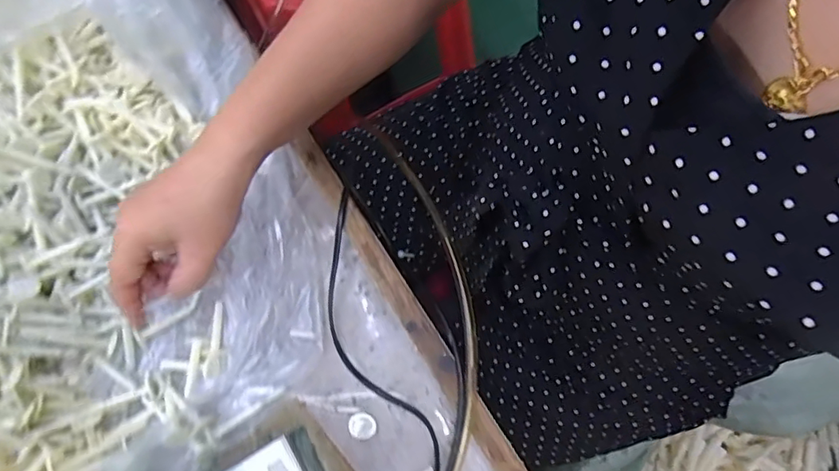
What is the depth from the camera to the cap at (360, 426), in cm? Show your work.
Opposite edges: (347, 426), (377, 426)
Real size across the line of sight ≈ 2.3 cm
Size in pixels = 377 − 347 = 30 px
Focal length ≈ 540 px
Distance = focal length × real size / size in pixels = 540 × 2.3 / 30 = 41.4 cm
